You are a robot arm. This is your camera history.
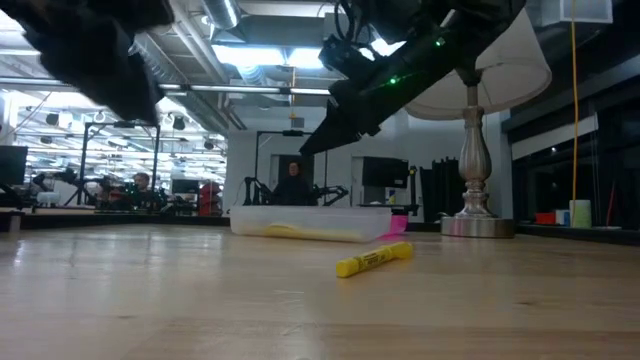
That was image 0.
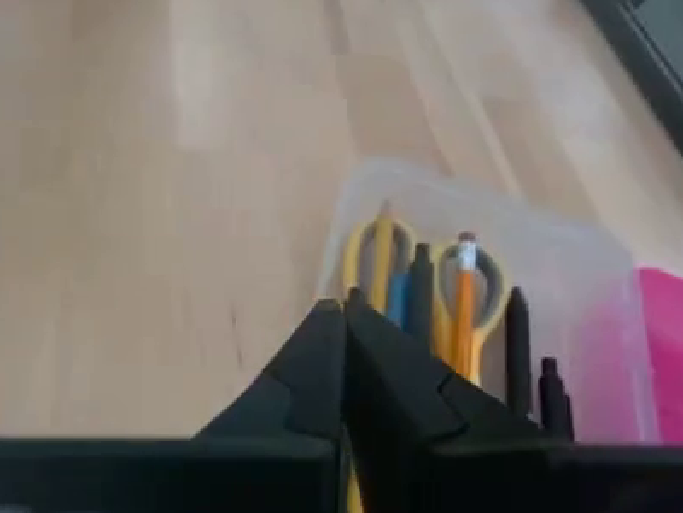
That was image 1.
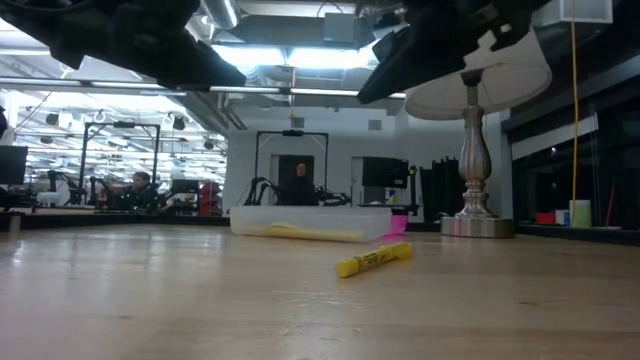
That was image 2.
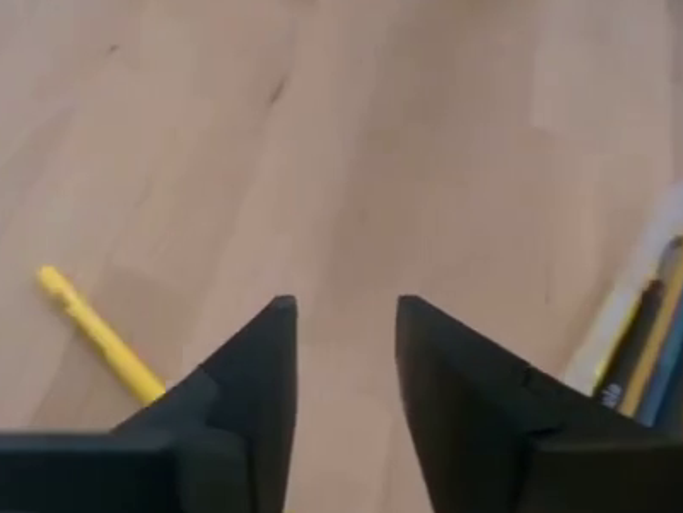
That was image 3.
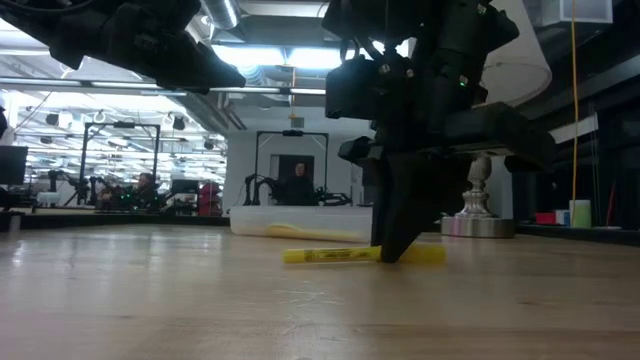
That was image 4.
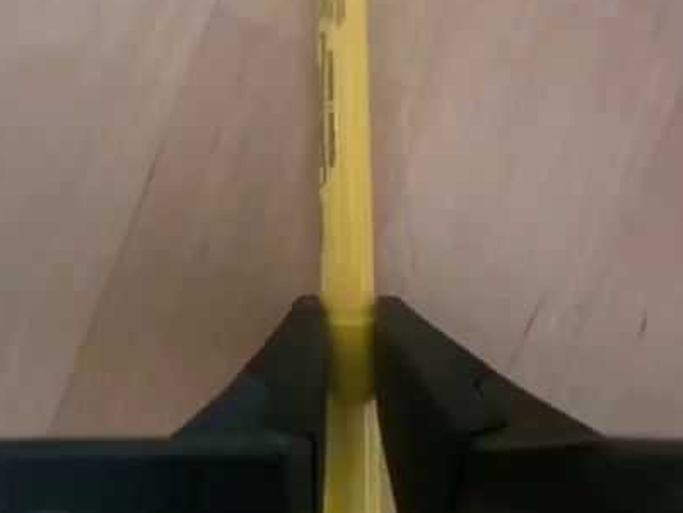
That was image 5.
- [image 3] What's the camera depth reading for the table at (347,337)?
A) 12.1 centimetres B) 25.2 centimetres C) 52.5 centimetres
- B)
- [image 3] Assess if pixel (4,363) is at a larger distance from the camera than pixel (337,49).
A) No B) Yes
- A)
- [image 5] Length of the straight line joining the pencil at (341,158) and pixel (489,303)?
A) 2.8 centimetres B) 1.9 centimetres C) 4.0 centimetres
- C)
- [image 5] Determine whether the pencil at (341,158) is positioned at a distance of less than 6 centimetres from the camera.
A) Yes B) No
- B)
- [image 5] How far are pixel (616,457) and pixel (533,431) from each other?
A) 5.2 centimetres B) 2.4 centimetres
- B)
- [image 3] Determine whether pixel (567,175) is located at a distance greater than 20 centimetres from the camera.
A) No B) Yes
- B)
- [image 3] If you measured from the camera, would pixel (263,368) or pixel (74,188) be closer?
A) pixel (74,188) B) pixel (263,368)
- B)
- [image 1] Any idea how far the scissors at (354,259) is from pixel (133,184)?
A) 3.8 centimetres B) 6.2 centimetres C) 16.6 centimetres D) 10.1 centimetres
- D)
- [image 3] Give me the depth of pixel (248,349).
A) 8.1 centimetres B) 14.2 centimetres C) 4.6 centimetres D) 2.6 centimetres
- A)
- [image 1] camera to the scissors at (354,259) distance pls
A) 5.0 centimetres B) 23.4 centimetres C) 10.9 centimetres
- B)
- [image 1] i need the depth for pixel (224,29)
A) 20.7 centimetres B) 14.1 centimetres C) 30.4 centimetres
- C)
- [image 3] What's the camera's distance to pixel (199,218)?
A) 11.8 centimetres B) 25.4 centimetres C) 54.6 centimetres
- B)
